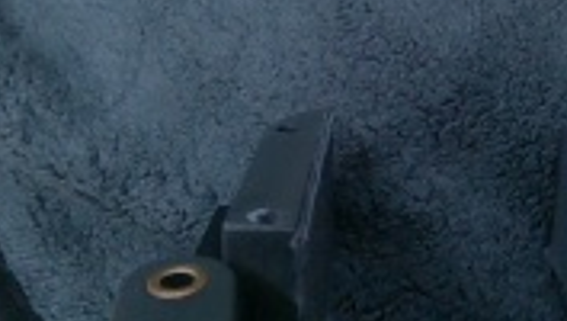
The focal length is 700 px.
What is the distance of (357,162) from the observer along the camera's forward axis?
99 mm

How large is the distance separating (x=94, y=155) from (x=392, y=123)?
0.047 meters

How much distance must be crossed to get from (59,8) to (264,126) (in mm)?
58

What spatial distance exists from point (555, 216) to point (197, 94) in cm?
5.9

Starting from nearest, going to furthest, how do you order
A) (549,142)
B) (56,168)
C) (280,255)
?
(280,255), (549,142), (56,168)

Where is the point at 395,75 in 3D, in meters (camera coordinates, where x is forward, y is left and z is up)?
(0.103, -0.017, 0.013)

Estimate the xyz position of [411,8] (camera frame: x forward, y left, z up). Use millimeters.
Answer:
(109, -21, 24)

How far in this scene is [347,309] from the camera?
0.097 metres

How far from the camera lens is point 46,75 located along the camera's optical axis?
129 mm

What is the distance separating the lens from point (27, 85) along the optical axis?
127mm

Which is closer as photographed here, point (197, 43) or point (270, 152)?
point (270, 152)

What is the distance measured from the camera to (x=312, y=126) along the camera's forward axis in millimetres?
93

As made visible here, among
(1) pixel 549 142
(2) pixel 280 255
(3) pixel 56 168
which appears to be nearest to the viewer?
(2) pixel 280 255

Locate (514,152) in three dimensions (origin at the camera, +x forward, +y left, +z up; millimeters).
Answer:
(93, -32, 1)

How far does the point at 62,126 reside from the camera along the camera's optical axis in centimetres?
11.9

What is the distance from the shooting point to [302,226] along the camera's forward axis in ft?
0.231

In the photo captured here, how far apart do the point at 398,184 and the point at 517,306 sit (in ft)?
0.074

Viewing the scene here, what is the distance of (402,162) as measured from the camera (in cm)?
9.7

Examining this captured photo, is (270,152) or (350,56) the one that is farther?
(350,56)

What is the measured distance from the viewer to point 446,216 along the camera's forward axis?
0.305 ft

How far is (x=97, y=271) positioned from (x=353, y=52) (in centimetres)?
5.0

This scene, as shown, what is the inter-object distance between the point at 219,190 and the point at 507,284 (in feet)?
0.138

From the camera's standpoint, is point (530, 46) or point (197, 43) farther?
point (197, 43)
